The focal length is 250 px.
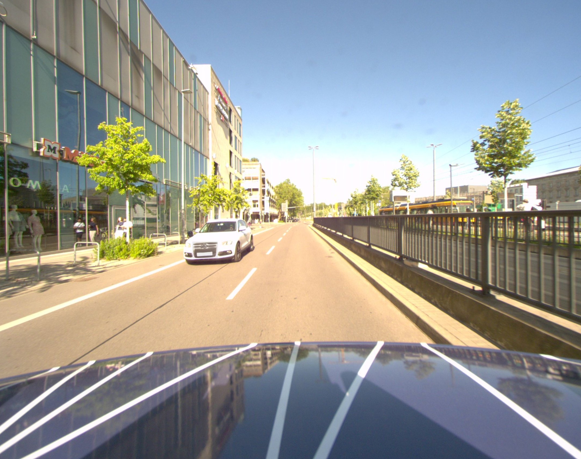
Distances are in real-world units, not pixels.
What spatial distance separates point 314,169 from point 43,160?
39187 mm

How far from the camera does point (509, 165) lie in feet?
32.2

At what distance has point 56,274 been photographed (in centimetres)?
843

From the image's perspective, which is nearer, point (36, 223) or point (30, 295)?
point (30, 295)

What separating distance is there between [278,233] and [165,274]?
59.8ft

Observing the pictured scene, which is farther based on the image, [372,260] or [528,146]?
[528,146]

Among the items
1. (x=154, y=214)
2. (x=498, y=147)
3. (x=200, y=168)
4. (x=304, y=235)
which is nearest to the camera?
(x=498, y=147)

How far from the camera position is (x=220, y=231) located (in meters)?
11.1

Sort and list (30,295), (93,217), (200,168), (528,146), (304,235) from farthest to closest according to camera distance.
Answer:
(200,168)
(304,235)
(93,217)
(528,146)
(30,295)

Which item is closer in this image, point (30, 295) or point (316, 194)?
point (30, 295)

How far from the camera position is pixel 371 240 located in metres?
7.46

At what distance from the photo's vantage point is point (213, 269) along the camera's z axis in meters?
8.78

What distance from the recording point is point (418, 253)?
443 cm

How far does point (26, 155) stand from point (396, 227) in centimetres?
1456

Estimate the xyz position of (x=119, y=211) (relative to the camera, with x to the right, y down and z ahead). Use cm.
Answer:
(-1065, -116, 1568)

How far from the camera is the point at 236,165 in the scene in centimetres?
4329

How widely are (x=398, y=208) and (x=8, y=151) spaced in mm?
44360

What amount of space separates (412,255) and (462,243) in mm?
1623

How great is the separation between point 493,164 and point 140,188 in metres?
16.5

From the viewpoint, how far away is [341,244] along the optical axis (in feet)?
39.1

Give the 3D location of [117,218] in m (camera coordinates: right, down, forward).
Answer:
(-10.63, -0.67, 15.47)

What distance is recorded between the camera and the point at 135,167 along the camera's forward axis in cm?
1061

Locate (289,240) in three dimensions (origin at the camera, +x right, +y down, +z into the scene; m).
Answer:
(-0.07, 0.77, 18.04)
